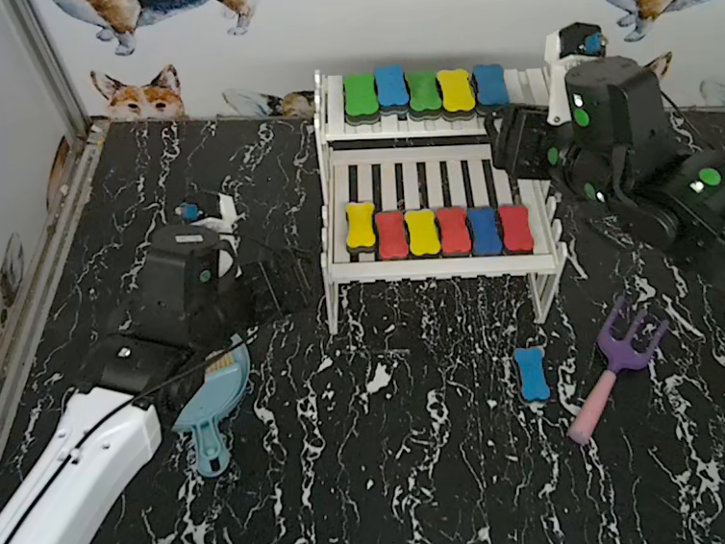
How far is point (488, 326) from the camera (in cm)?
99.2
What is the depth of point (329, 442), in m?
0.887
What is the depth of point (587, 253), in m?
1.072
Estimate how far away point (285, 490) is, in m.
0.849
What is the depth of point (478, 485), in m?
0.849
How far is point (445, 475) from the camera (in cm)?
86.3
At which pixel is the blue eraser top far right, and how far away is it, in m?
(534, 385), 0.920 m
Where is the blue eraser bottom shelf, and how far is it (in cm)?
(486, 239), 89.6 cm
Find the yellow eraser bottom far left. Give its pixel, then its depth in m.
(360, 215), 0.923 m
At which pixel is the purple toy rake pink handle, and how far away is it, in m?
(634, 349), 0.959 m
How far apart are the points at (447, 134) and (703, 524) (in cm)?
53.6
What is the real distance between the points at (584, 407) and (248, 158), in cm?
64.7
